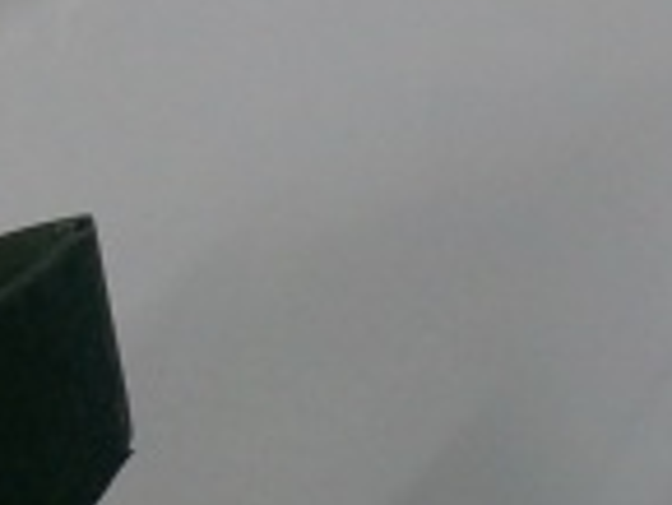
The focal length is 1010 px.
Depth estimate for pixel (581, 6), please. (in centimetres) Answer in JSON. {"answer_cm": 17.5}
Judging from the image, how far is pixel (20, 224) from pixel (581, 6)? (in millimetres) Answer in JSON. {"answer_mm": 102}
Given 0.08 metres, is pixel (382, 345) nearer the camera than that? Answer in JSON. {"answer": false}
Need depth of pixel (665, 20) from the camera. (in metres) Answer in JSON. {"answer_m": 0.169}
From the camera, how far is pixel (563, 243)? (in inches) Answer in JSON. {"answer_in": 5.9}
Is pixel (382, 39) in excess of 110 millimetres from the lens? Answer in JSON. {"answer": true}
